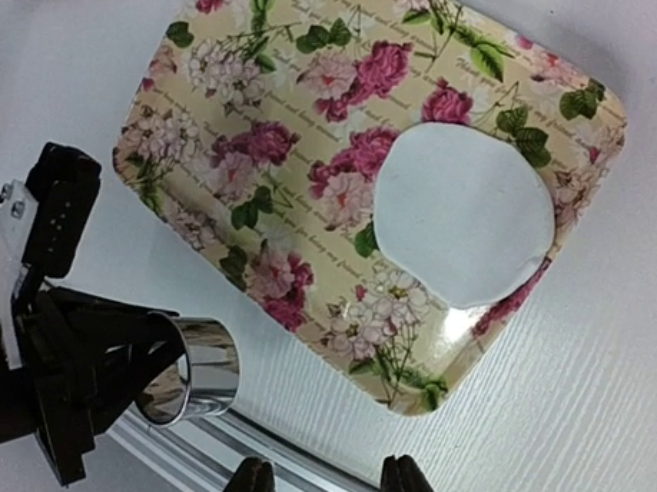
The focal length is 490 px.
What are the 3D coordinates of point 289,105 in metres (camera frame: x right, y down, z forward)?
(-0.025, -0.090, 0.306)

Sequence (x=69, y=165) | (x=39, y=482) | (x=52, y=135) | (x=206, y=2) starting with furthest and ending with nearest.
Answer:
(x=39, y=482) → (x=52, y=135) → (x=206, y=2) → (x=69, y=165)

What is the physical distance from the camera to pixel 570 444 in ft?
0.827

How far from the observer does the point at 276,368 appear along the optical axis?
328 millimetres

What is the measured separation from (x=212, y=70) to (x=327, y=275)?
0.166m

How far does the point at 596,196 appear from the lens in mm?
239

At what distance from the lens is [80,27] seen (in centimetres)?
39.4

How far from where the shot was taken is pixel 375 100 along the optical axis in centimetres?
28.3

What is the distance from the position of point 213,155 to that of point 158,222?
74 millimetres

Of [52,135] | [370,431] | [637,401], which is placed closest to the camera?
[637,401]

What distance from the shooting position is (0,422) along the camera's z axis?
184 millimetres

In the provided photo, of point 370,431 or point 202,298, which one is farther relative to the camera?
point 202,298

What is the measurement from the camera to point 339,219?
298mm

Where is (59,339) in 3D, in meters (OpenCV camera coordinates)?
(-0.121, 0.043, 0.198)

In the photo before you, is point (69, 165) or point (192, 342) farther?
point (192, 342)

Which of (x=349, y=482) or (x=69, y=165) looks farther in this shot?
(x=349, y=482)

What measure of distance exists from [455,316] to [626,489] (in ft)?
0.517

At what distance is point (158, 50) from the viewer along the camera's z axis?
0.350 metres

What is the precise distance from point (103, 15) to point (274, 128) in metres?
0.224

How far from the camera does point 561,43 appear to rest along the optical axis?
0.783 feet

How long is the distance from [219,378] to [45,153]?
0.493ft

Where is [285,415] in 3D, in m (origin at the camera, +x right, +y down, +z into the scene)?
(-0.030, 0.118, 0.329)

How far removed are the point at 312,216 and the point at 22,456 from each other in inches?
19.10
